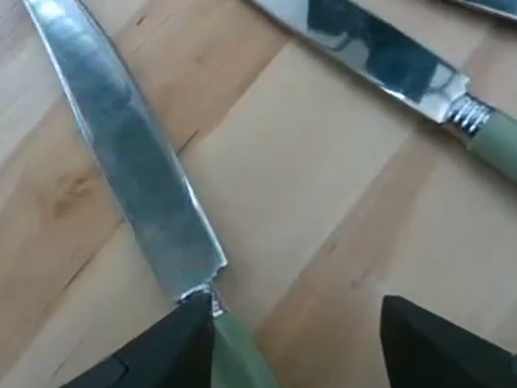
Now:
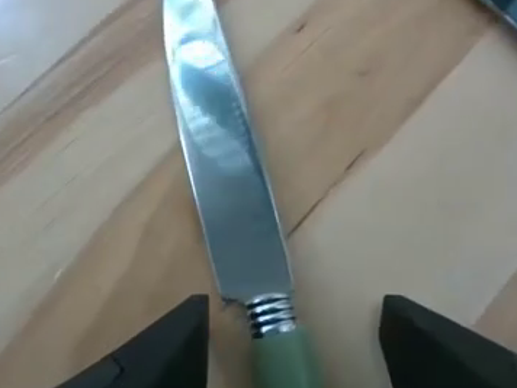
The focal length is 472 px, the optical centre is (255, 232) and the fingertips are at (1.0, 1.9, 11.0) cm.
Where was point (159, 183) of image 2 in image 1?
[11, 175]
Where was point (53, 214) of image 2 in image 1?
out of view
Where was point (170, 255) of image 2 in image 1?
[21, 243]
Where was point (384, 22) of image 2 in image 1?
[210, 18]
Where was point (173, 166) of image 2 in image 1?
[23, 159]
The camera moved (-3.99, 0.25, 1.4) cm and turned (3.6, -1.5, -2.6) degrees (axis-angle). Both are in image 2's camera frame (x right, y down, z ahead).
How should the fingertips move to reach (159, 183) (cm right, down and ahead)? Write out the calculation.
In image 1: (11, 175)
Lens distortion: small
Corrected for the turn = (11, 175) rotated by (-3.6, 1.5, 2.6) degrees = (30, 195)
Parallax in x = 30 - 159 = -129 px
Pixels from centre = 30 - 255 = -225 px
Depth = (focal length * move right - pixels from centre * move ahead) / parallax = (472 * (-3.99) - (-225) * 1.4) / (-129) = (-1883.28 - (-315)) / (-129) = -1568.28 / (-129) = 12.2 cm
Right of the camera = (x - centre x) * depth / focal length = (159 - 255) * 12.2 / 472 = -2.5 cm
Down from the camera = (y - centre y) * depth / focal length = (183 - 232) * 12.2 / 472 = -1.3 cm
Offset = (right, down, depth) - fingertips = (-2.5, -1.3, 12.2) - (1.0, 1.9, 11.0) = (-3.5, -3.2, 1.2) cm
If I closed now, would that point be between the fingertips? no
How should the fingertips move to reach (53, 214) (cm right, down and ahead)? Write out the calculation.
In image 1: out of view, so can't triangulate
Estimated depth ~ 11.9 cm
Right of the camera = (x - centre x) * depth / focal length = (53 - 255) * 11.9 / 472 = -5.1 cm
Down from the camera = (y - centre y) * depth / focal length = (214 - 232) * 11.9 / 472 = -0.5 cm
Offset = (right, down, depth) - fingertips = (-5.1, -0.5, 11.9) - (1.0, 1.9, 11.0) = (-6.1, -2.4, 0.9) cm
If I closed now, would that point be between the fingertips? no
